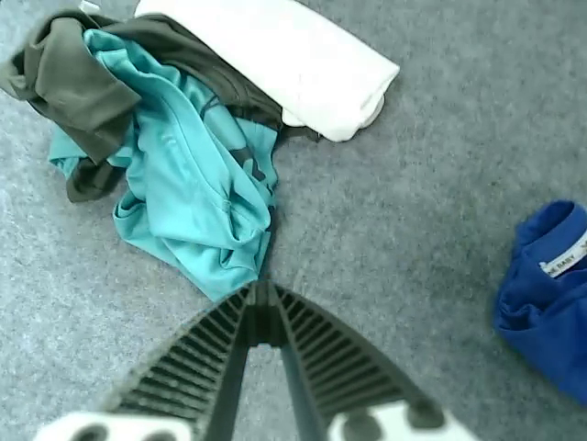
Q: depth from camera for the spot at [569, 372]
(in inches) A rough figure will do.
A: Approx. 10 inches
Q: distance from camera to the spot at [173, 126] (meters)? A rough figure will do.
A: Approx. 0.31 meters
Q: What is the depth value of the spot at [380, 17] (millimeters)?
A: Approx. 370 millimeters
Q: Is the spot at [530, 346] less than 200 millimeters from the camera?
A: No
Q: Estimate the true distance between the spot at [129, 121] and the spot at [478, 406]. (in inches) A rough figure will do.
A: Approx. 12 inches
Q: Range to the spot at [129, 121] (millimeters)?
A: Approx. 293 millimeters
